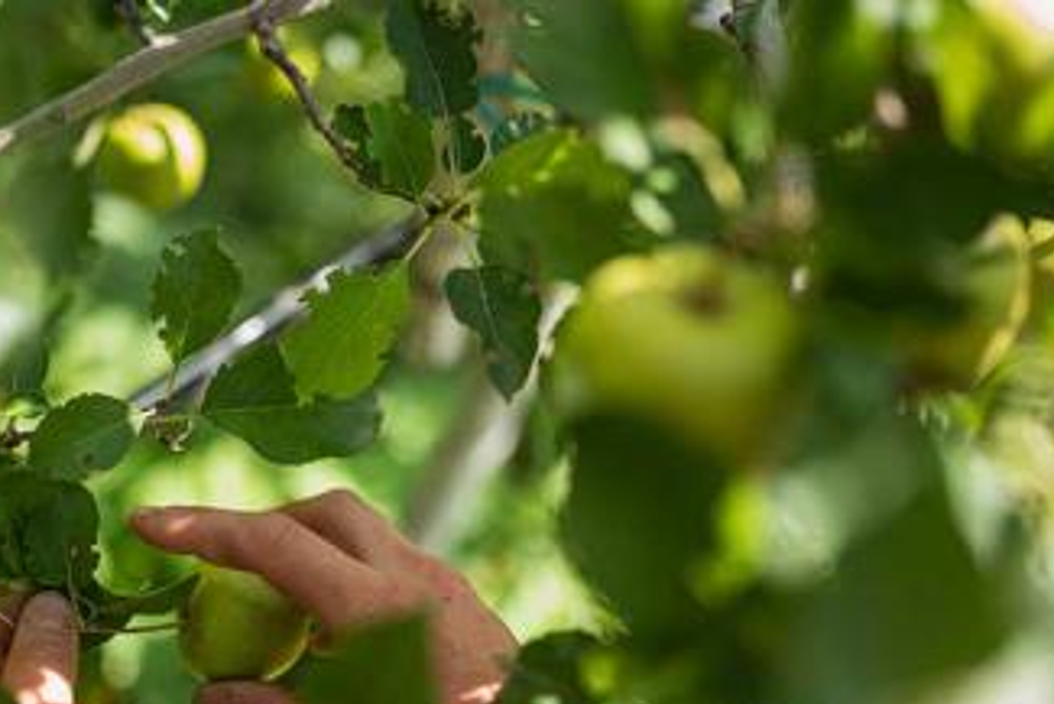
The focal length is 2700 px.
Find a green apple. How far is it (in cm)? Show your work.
Pixel: (682, 345)
Opposite edges: (565, 332), (792, 358)
Apparent size = √((792 − 565)² + (358 − 332)²) = 228 px
Actual size ≈ 7.0 cm
Depth = focal length × actual size ÷ apparent size = 2700 × 7.0 ÷ 228 = 82.9 cm
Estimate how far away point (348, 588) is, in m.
1.201
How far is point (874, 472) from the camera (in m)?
0.759
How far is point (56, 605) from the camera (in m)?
1.157
